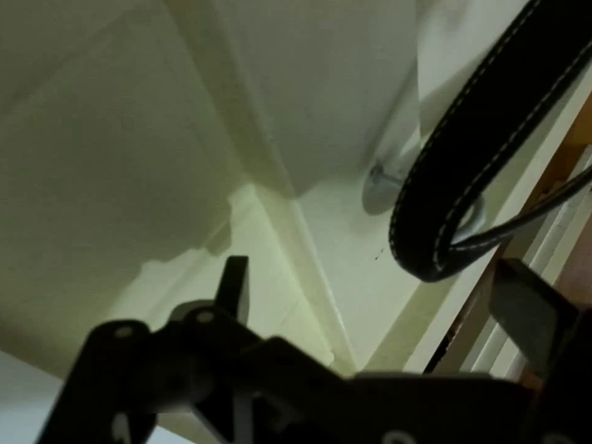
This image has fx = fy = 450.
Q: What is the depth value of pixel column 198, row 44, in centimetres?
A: Estimated at 12.5 cm.
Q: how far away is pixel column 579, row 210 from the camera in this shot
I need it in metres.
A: That's 1.487 m.
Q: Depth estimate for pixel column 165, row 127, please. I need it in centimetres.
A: Maybe 13.5 cm.
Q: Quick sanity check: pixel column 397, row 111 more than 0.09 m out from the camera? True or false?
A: True.
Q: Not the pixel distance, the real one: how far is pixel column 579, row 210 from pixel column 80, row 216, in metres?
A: Approximately 1.673 m.
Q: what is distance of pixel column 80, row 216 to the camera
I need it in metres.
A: Its depth is about 0.125 m.
